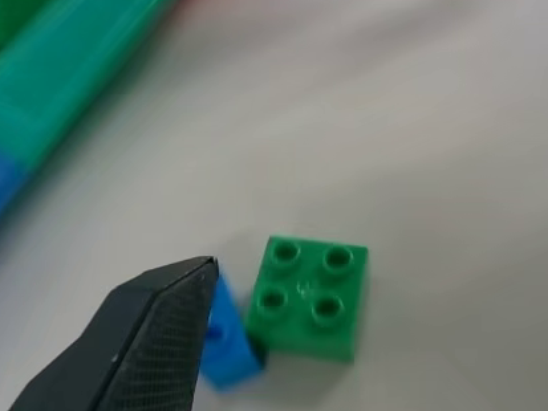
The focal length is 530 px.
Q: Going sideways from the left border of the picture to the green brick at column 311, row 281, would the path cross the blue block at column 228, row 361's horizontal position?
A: yes
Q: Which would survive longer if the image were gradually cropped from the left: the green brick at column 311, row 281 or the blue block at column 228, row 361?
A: the green brick
